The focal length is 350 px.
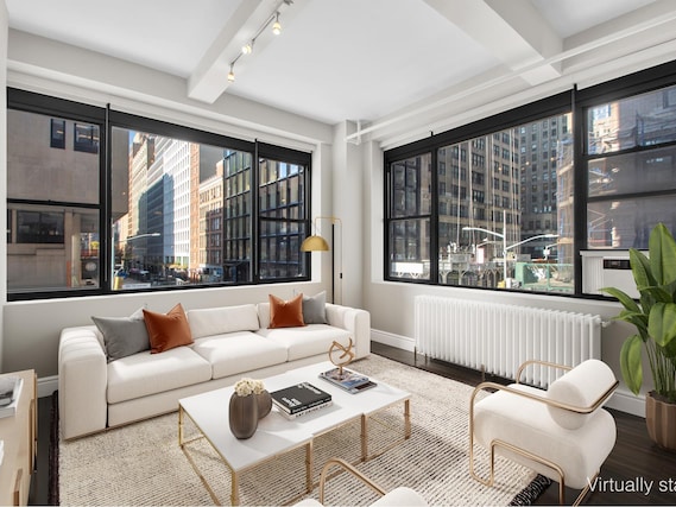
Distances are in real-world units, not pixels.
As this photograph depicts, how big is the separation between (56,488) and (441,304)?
3.55 metres

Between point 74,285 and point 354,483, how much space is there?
3.39 meters

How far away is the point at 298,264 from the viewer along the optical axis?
545 cm

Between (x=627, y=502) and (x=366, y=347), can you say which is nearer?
(x=627, y=502)

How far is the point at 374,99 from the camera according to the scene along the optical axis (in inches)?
174

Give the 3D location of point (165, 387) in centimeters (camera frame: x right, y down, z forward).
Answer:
(-138, 108, 291)

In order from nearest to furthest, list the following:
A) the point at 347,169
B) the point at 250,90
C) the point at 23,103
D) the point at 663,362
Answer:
1. the point at 663,362
2. the point at 23,103
3. the point at 250,90
4. the point at 347,169

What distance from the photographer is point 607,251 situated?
309cm

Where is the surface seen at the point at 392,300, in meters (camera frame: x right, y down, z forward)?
(0.78, 0.67, 5.00)

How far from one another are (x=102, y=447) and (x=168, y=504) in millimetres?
898

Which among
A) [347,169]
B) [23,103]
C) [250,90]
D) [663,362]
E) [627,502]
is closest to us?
[627,502]

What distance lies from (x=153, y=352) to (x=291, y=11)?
9.92 ft

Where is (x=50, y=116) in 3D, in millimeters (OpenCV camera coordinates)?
(-2815, -1342, 3590)

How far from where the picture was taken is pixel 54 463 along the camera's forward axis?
7.55 ft

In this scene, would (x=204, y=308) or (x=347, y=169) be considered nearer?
(x=204, y=308)

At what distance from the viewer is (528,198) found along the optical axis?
148 inches

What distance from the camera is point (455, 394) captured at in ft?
10.6

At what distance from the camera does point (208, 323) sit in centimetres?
386

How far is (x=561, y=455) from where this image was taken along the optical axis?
172 cm

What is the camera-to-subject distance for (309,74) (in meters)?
3.81

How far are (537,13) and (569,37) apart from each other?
1.83ft

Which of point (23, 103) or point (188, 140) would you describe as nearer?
point (23, 103)

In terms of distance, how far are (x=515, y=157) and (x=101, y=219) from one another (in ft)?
14.9
